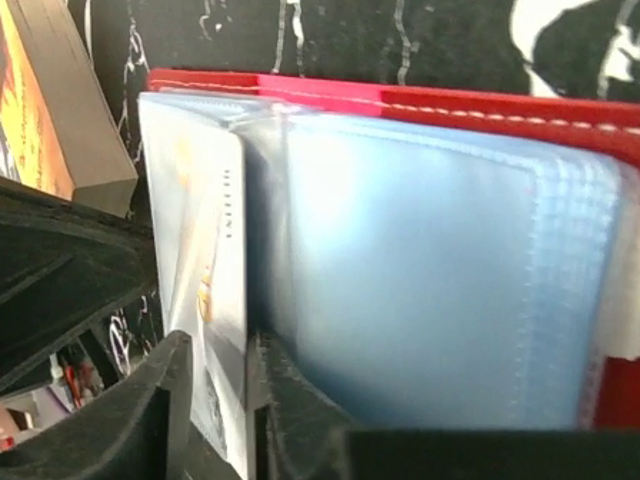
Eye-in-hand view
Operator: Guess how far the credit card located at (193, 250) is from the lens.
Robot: 14.7 cm.
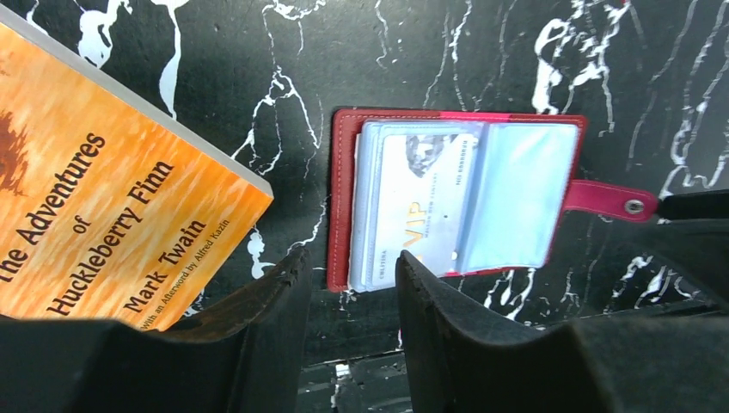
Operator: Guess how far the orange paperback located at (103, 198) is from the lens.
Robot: 14.6 cm.
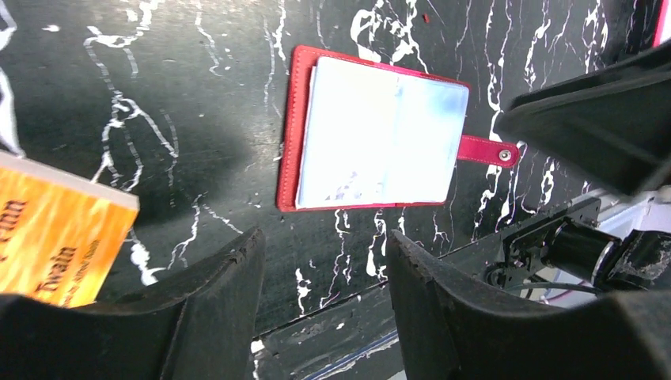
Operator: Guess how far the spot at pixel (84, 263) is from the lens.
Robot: 16.1 cm.
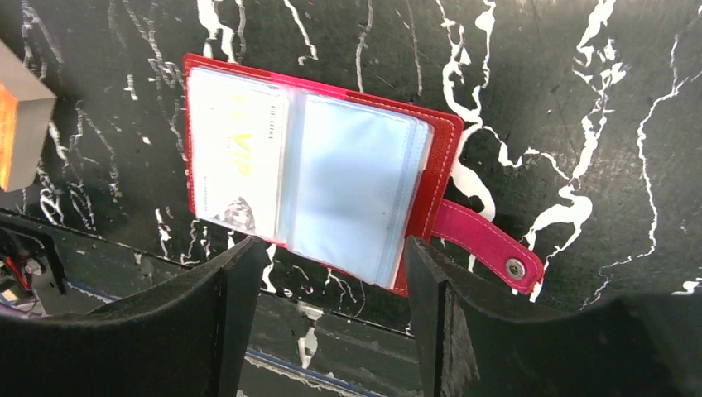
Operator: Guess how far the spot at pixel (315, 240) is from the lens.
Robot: 20.7 cm.
